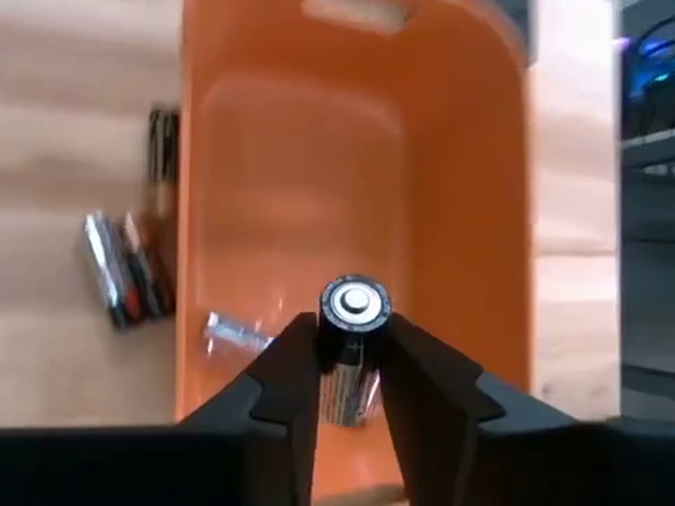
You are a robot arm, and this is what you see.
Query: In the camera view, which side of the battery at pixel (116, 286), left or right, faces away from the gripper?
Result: left
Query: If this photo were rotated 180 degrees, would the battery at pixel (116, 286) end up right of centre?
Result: yes
